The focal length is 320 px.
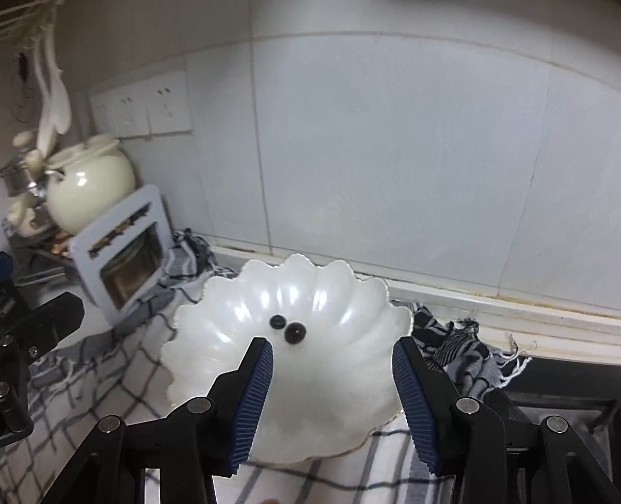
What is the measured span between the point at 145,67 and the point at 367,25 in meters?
0.329

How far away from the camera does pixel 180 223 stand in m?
0.533

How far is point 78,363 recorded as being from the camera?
35.8 centimetres

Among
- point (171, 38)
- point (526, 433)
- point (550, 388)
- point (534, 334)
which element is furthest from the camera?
point (534, 334)

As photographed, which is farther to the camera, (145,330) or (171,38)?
(145,330)

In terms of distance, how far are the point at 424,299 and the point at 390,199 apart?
0.151 meters

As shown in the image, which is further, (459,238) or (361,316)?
(361,316)

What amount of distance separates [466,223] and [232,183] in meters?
0.322

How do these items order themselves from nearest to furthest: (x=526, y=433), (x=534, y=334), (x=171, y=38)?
(x=526, y=433) → (x=171, y=38) → (x=534, y=334)

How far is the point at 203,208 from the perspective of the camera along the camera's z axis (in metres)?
0.493

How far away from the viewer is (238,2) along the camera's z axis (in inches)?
11.26

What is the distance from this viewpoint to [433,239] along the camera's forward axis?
380 millimetres

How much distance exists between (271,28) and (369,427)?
433 mm

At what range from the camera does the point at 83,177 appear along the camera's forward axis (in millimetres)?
361

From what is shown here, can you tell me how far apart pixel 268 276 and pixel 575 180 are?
0.415 metres

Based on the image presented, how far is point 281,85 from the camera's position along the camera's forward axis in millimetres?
336

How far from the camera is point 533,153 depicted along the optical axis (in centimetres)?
27.1

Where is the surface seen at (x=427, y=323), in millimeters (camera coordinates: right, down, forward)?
(155, 95, 394)

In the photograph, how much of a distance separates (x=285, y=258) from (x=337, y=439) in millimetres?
286

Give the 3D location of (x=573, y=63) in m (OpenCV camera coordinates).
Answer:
(0.262, -0.197, 0.195)

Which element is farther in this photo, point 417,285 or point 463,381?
point 417,285

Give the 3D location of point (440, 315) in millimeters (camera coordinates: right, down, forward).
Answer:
(181, 89, 415)

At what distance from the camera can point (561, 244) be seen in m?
0.309
